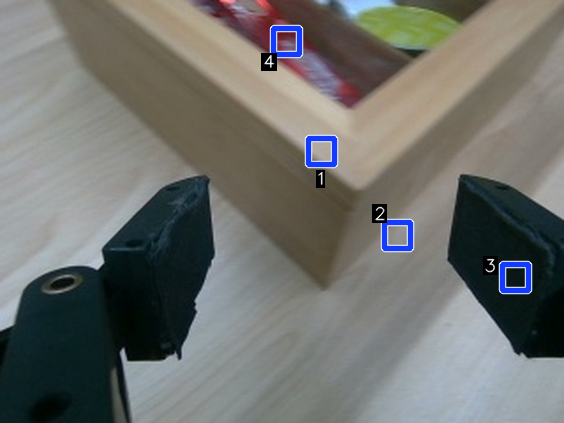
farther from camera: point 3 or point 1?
Point 1.
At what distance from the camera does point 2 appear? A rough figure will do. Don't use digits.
Twenty centimetres.
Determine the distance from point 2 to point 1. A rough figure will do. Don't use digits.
Ten centimetres.
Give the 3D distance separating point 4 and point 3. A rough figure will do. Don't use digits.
Fifteen centimetres.
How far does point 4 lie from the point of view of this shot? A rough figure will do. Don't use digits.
Eighteen centimetres.
